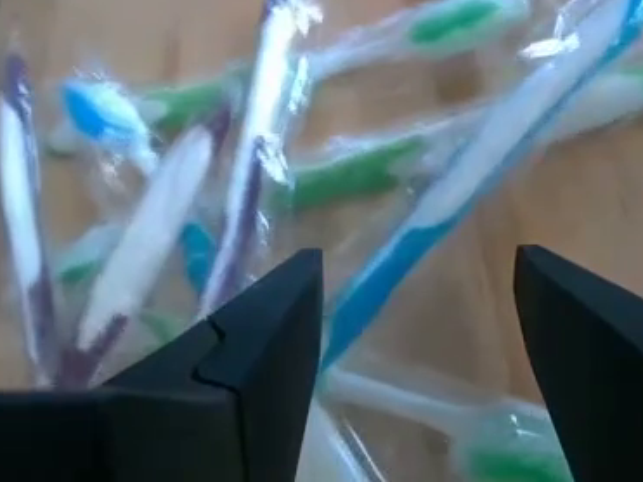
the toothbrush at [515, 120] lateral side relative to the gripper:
right
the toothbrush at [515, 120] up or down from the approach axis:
up
